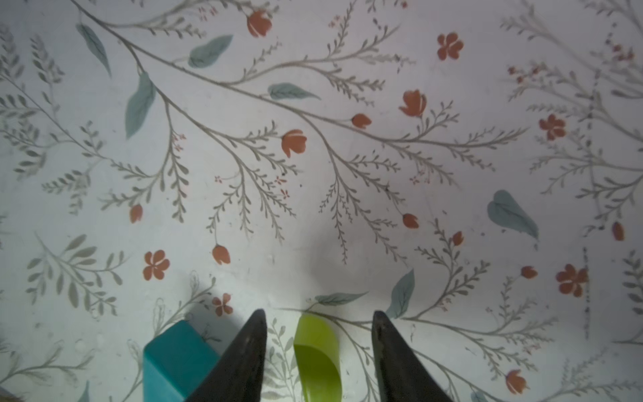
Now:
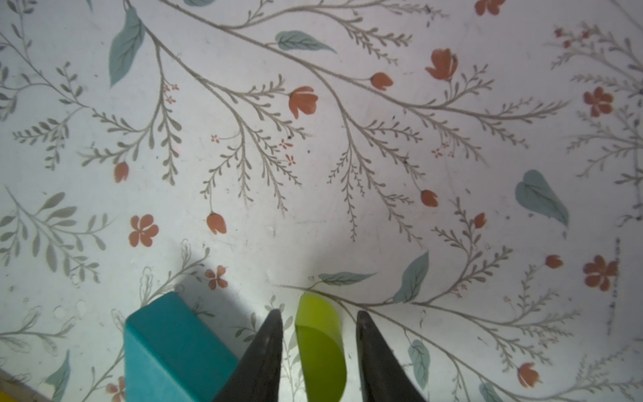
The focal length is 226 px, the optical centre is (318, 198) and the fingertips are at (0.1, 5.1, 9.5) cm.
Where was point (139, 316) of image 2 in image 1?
[154, 343]
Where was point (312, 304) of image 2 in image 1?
[310, 324]
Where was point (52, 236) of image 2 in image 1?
[74, 275]
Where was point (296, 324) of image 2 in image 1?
[295, 344]
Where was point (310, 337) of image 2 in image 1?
[309, 356]
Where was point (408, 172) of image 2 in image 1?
[390, 198]
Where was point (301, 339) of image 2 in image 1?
[301, 358]
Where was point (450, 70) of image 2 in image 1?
[420, 108]
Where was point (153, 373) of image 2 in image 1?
[169, 396]
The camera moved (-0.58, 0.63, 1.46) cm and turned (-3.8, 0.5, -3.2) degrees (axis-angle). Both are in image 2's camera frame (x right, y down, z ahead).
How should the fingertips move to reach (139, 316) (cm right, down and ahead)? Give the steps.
Same point in image 1: (154, 343)
Lens distortion: small
Corrected for the turn = (154, 343) rotated by (3.8, -0.5, 3.2) degrees = (150, 315)
Parallax in x = 150 - 139 = 11 px
Pixels from centre = 150 - 318 = -168 px
Depth = (focal length * move right - pixels from centre * move ahead) / parallax = (226 * (-0.58) - (-168) * 1.46) / 11 = (-131.08 - (-245.28)) / 11 = 114.2 / 11 = 10.4 cm
Right of the camera: about -8.3 cm
Down from the camera: about 5.1 cm
Offset = (right, down, depth) - fingertips = (-8.3, 5.1, 10.4) - (0.1, 5.1, 9.5) = (-8.4, 0.0, 0.9) cm
Between the fingers? no
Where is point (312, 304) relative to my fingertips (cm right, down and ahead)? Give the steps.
Same point in image 1: (310, 324)
Lens distortion: small
Corrected for the turn = (310, 324) rotated by (3.8, -0.5, 3.2) degrees = (302, 304)
Parallax in x = 302 - 312 = -10 px
Pixels from centre = 302 - 318 = -16 px
Depth = (focal length * move right - pixels from centre * move ahead) / parallax = (226 * (-0.58) - (-16) * 1.46) / (-10) = (-131.08 - (-23.36)) / (-10) = -107.72 / (-10) = 10.8 cm
Right of the camera: about -0.3 cm
Down from the camera: about 4.7 cm
Offset = (right, down, depth) - fingertips = (-0.3, 4.7, 10.8) - (0.1, 5.1, 9.5) = (-0.4, -0.4, 1.3) cm
Between the fingers? maybe
